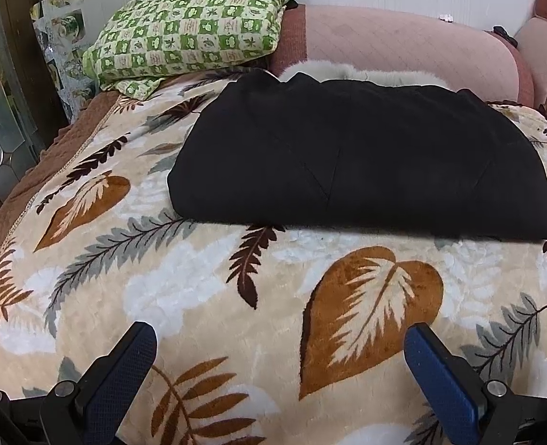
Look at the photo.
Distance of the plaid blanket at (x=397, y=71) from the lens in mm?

Plaid blanket not visible

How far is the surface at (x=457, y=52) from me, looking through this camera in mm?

572 millimeters

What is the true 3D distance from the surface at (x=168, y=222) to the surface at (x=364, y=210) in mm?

211 millimeters

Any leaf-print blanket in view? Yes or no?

Yes

